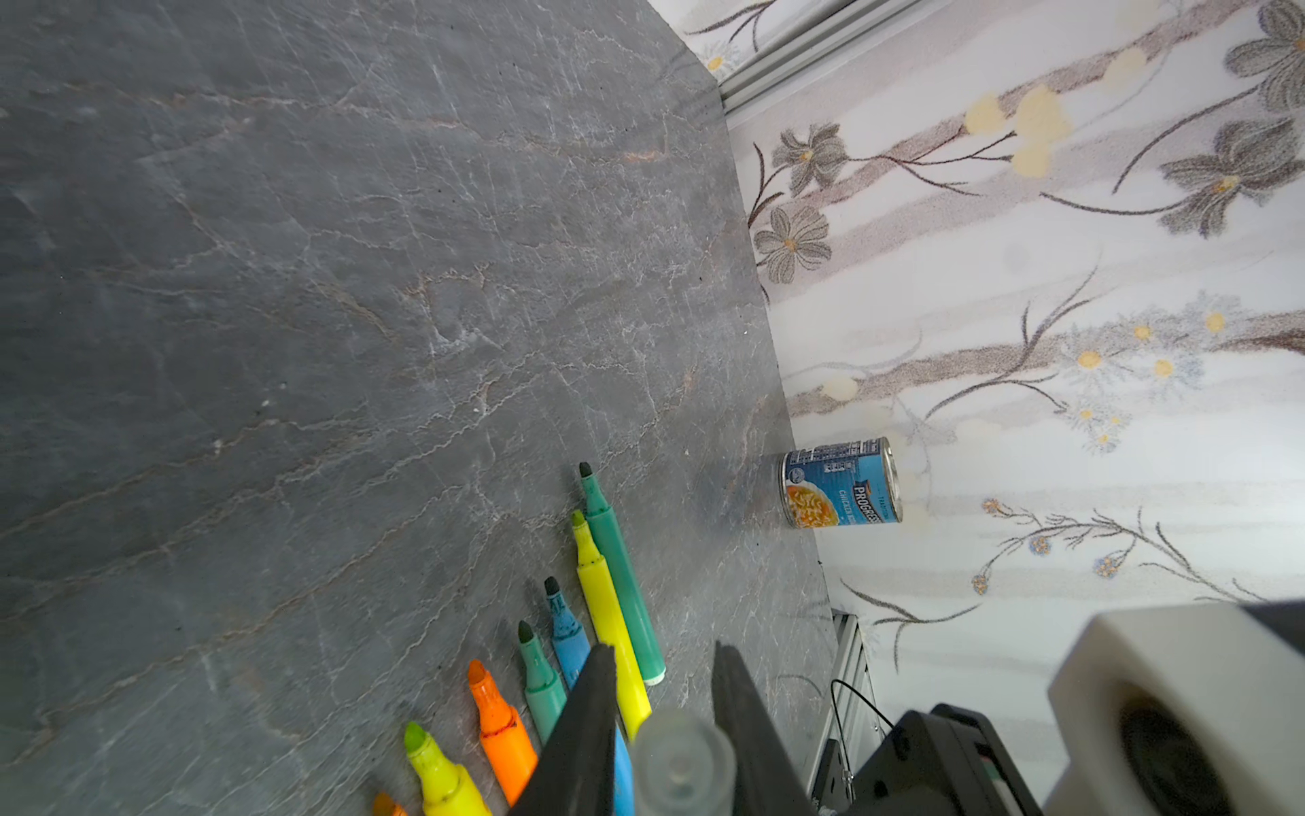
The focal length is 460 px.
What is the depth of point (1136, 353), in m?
0.488
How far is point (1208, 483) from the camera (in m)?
0.475
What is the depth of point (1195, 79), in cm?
44.2
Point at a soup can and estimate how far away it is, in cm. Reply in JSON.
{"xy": [836, 480], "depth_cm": 47.3}
